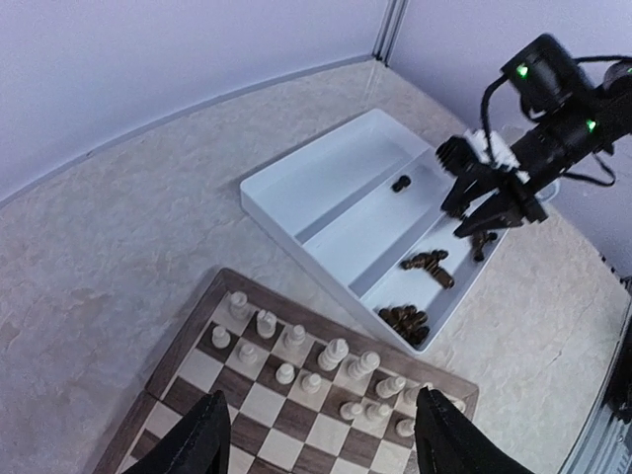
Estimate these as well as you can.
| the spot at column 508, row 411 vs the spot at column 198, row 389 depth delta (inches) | 1.9 |
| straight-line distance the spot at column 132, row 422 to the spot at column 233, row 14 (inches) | 21.0 |
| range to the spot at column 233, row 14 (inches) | 17.4 |
